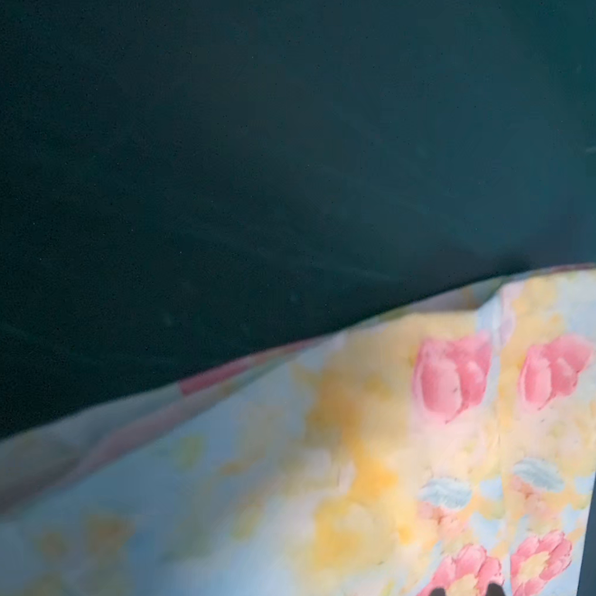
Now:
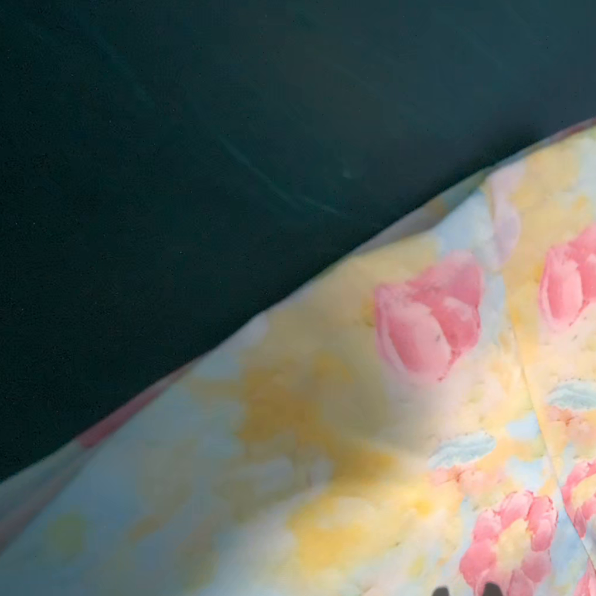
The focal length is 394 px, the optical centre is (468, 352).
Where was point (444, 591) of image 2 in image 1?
moved
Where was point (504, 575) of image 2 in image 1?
out of view
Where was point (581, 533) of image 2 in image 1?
out of view
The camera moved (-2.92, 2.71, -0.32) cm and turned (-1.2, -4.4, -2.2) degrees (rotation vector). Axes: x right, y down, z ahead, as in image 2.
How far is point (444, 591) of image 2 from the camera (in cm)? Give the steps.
In image 1: it moved, so can't triangulate
Depth ≈ 8.5 cm
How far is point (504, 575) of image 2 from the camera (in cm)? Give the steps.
In image 1: out of view, so can't triangulate
Depth ≈ 15.8 cm
